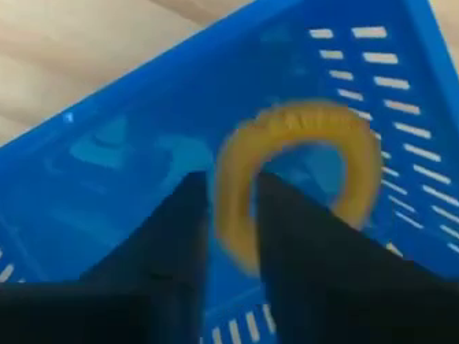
sideways offset the blue slotted plastic basket at (99, 152) vs gripper left by 1.7in
What's the approach-axis offset to the blue slotted plastic basket at (99, 152) from the fingertips? 1.7in
